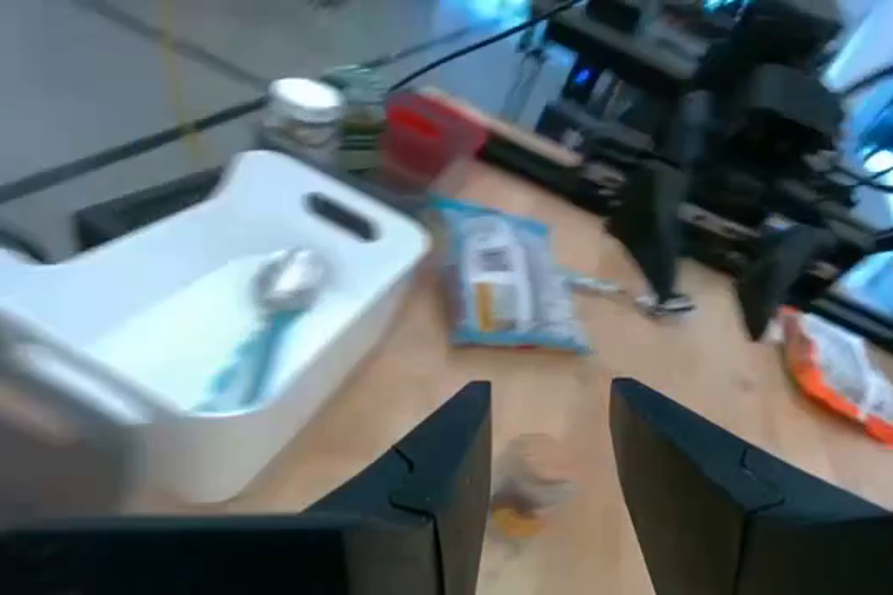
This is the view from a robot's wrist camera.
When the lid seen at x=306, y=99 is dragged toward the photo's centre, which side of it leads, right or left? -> Right
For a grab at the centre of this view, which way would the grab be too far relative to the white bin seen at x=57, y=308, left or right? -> Right
